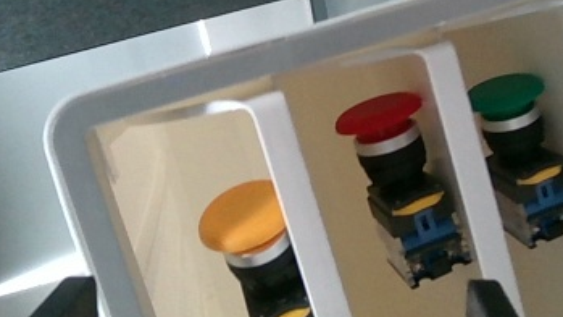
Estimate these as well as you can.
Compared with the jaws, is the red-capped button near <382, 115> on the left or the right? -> right
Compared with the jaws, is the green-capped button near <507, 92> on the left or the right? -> right
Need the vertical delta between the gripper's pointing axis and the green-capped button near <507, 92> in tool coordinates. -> up by 4.2 centimetres
